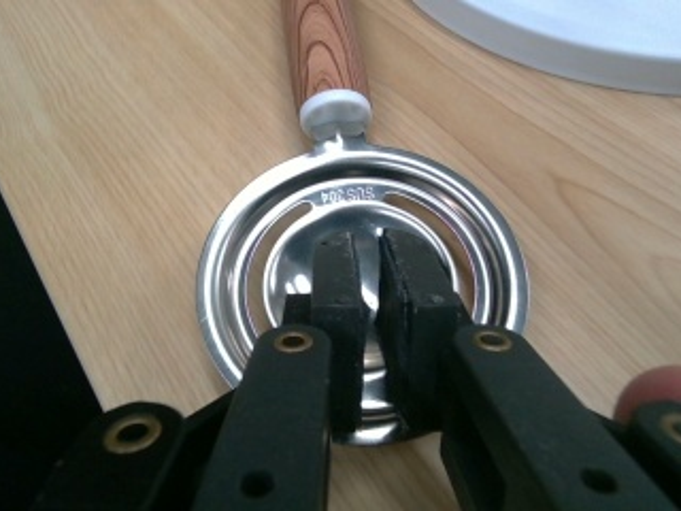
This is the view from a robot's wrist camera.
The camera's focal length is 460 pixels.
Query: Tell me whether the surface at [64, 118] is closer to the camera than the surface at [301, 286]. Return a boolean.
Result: False
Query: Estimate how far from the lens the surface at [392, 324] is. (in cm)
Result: 8.4 centimetres
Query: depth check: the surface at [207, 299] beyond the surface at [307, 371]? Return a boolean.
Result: True
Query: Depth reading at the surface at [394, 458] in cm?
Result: 9.0 centimetres
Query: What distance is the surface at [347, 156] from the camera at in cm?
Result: 10.8 centimetres
